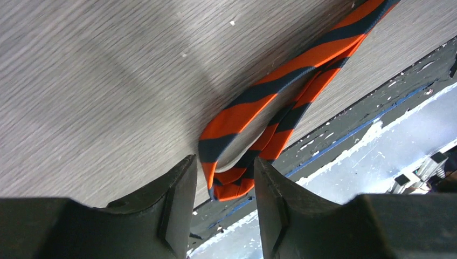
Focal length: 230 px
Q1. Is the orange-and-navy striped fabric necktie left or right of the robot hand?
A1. right

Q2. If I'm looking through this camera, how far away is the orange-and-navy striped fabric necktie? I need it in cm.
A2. 15.0

